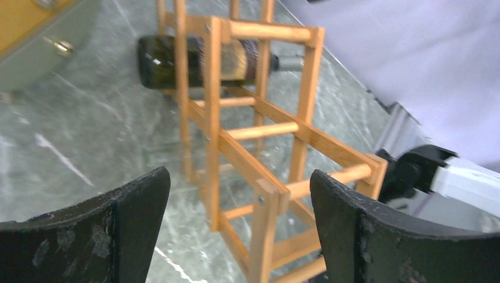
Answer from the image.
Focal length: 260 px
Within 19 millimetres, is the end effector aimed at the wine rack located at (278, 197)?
No
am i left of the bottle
No
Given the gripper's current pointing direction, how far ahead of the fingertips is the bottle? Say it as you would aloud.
Two hundred twenty-nine millimetres
